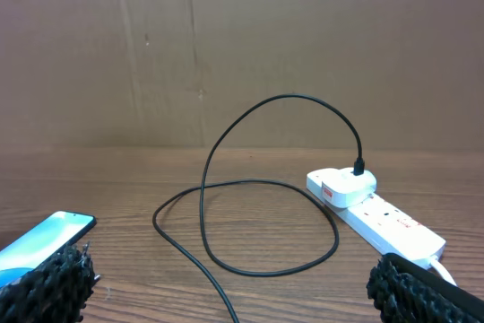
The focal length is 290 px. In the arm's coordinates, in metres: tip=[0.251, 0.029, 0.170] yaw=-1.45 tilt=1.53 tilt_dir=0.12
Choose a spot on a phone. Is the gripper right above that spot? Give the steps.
Phone: pixel (60, 230)
Where the gripper would land: below the picture
Gap right in the picture: about -0.253 m
Gap up in the picture: about 0.239 m
Picture right, in the arm's axes = (cos(yaw), sin(yaw)) = (cos(-1.45), sin(-1.45)) = (0.121, -0.993)
Picture up, in the arm's axes = (-sin(yaw), cos(yaw)) = (0.993, 0.121)
Move = gap right * picture right + gap up * picture up = -0.253 * (0.121, -0.993) + 0.239 * (0.993, 0.121) = (0.207, 0.280) m
New position = tip + move = (0.251, 0.029) + (0.207, 0.280) = (0.458, 0.309) m
Distance to move = sqrt(0.207^2 + 0.280^2) = 0.348 m
Lined up (within 0.02 m)? 0.348 >= 0.02, so no
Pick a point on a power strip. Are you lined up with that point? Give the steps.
Power strip: pixel (395, 233)
Where the gripper would land: below the picture
Gap right in the picture: about 0.172 m
Gap up in the picture: about 0.192 m
Picture right, in the arm's axes = (cos(yaw), sin(yaw)) = (cos(-1.45), sin(-1.45)) = (0.121, -0.993)
Picture up, in the arm's axes = (-sin(yaw), cos(yaw)) = (0.993, 0.121)
Move = gap right * picture right + gap up * picture up = 0.172 * (0.121, -0.993) + 0.192 * (0.993, 0.121) = (0.211, -0.148) m
New position = tip + move = (0.251, 0.029) + (0.211, -0.148) = (0.462, -0.119) m
Distance to move = sqrt(0.211^2 + (-0.148)^2) = 0.258 m
Lined up (within 0.02 m)? 0.258 >= 0.02, so no
